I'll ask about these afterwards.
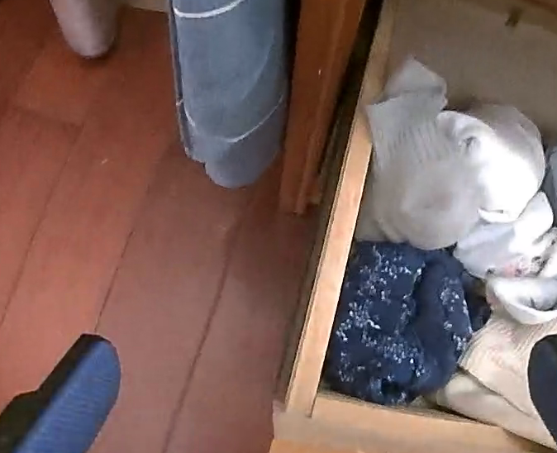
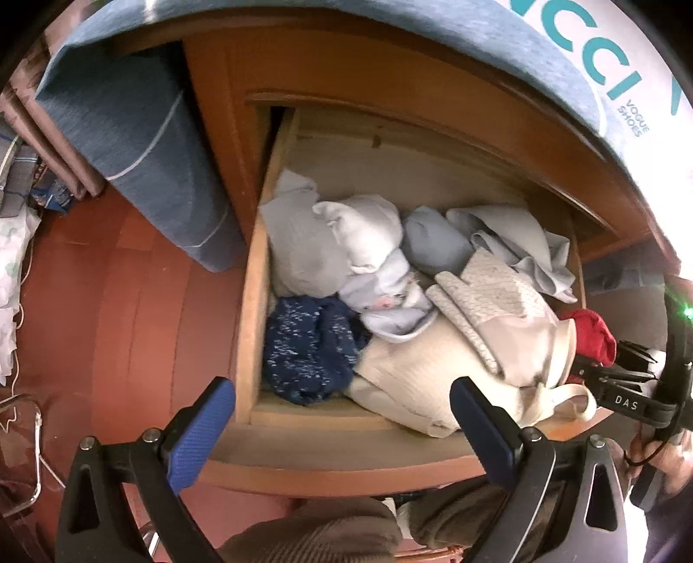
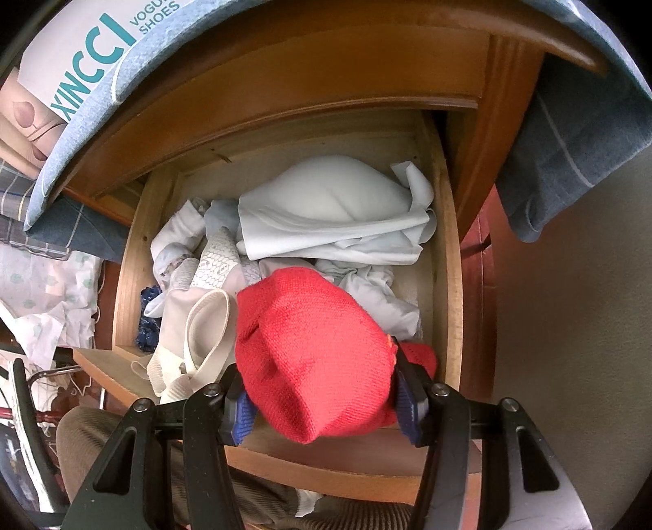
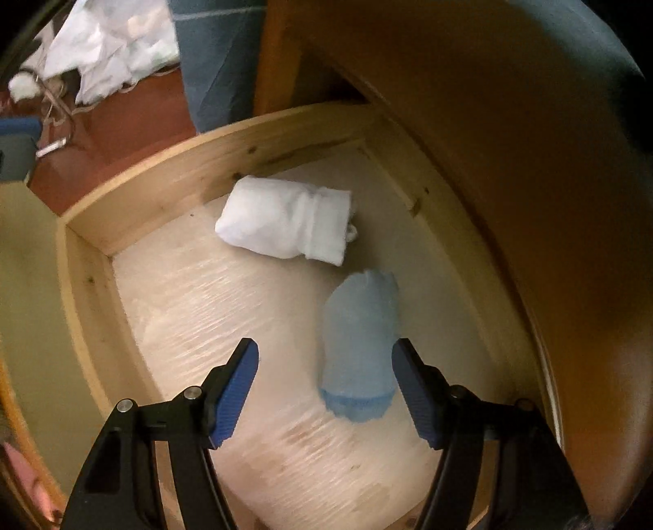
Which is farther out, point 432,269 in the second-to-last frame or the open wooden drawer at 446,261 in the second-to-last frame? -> point 432,269 in the second-to-last frame
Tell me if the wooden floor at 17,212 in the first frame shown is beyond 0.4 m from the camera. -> yes
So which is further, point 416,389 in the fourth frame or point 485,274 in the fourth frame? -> point 485,274 in the fourth frame
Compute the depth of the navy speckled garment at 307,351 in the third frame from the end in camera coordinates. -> 0.199 m
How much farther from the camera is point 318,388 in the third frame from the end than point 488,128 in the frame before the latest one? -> 0.082 m
